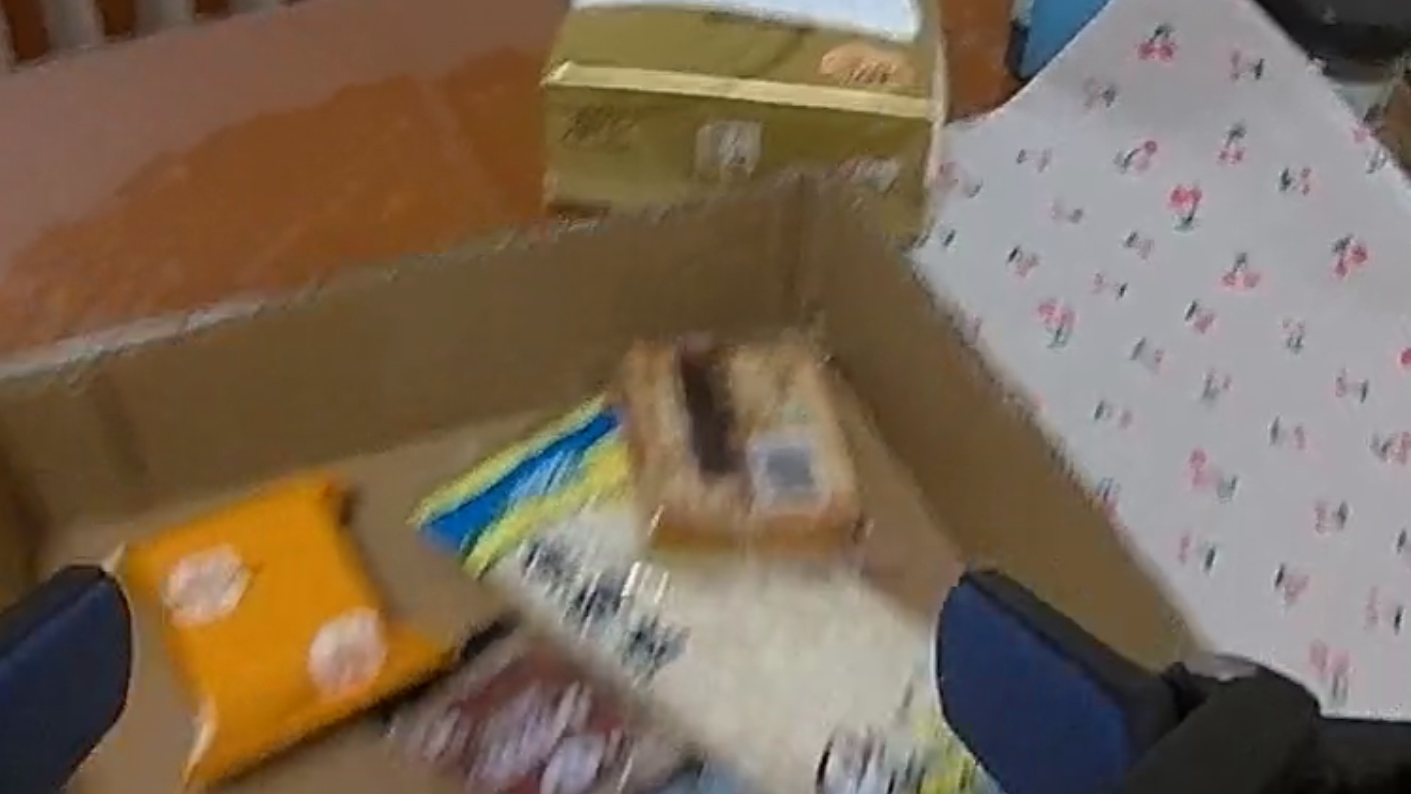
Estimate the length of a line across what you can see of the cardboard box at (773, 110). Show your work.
Real size: about 13.2 cm
Edge pixels: (544, 117), (944, 105)
Size in the image = sqrt((944 - 544)^2 + (117 - 105)^2) = 400 px
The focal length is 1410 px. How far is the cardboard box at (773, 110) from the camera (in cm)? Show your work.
Distance = focal length * real size / size in the image = 1410 * 13.2 / 400 = 46.5 cm
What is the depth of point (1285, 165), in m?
0.46
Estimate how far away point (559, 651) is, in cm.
33.9
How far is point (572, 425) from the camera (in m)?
0.40
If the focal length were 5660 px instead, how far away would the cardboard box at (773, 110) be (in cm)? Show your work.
Distance = focal length * real size / size in the image = 5660 * 13.2 / 400 = 186.8 cm
